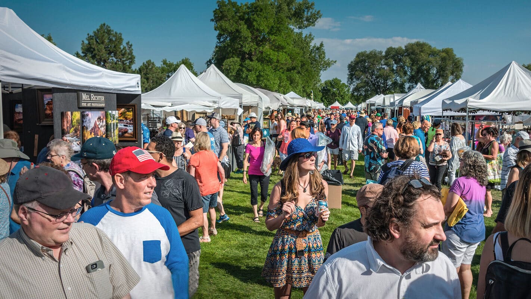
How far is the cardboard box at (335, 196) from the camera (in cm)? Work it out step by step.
Opposite edges: (335, 185), (334, 208)
Actual span ≈ 27.6 cm
Span in pixels = sqrt((335 - 334)^2 + (208 - 185)^2) = 23 px
Focal length ≈ 400 px
Distance from the camera = focal length * actual span / span in pixels = 400 * 27.6 / 23 = 480.0 cm
